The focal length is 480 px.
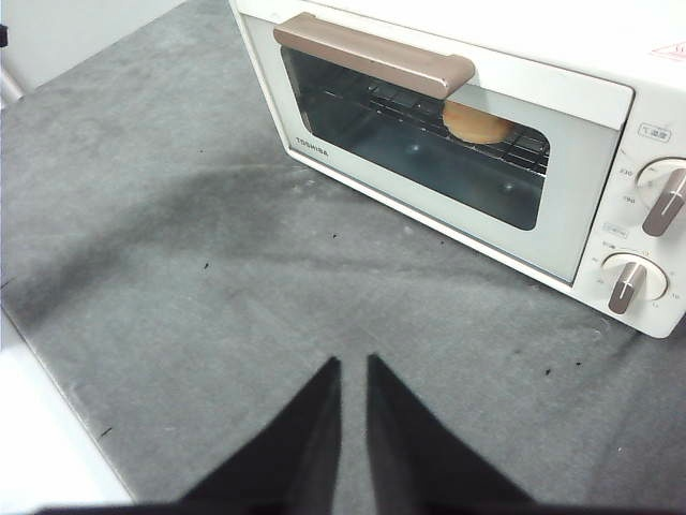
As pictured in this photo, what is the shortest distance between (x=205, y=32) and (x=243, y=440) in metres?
0.64

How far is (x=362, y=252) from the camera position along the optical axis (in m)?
0.44

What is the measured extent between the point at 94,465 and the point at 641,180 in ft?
1.33

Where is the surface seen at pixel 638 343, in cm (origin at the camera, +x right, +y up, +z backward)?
(20.5, -6.3, -34.8)

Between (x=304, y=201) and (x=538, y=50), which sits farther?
(x=304, y=201)

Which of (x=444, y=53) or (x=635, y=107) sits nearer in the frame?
(x=635, y=107)

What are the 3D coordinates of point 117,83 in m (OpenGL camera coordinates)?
(-0.341, 0.252, -0.707)

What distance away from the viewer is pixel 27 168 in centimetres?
61.4

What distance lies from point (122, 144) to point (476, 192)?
0.46 meters

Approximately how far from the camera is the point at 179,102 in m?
0.65

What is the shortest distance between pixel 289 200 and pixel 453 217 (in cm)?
18.3

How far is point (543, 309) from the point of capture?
377 millimetres

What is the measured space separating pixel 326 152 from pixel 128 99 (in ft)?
1.22

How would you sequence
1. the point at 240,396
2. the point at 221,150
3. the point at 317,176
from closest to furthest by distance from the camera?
the point at 240,396
the point at 317,176
the point at 221,150

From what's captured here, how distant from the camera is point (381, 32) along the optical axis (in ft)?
0.95

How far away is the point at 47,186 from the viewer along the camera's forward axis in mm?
584

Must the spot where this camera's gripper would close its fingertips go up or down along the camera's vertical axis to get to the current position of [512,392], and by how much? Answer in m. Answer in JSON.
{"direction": "down", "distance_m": 0.067}

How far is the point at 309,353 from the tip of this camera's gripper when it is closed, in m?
0.27

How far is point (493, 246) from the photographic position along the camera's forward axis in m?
0.38

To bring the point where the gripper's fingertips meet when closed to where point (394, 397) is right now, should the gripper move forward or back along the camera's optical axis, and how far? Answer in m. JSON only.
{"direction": "back", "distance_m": 0.026}

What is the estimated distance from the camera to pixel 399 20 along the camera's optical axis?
0.27 metres

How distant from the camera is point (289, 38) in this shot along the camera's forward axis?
0.32 m

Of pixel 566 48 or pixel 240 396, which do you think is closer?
pixel 566 48

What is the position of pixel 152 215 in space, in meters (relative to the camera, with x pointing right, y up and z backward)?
(-0.214, 0.044, -0.521)

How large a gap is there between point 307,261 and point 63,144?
411 millimetres

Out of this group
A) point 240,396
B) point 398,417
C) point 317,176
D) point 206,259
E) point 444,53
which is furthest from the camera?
point 317,176

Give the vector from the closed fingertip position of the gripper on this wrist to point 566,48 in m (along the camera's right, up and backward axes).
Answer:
(0.098, 0.125, -0.100)
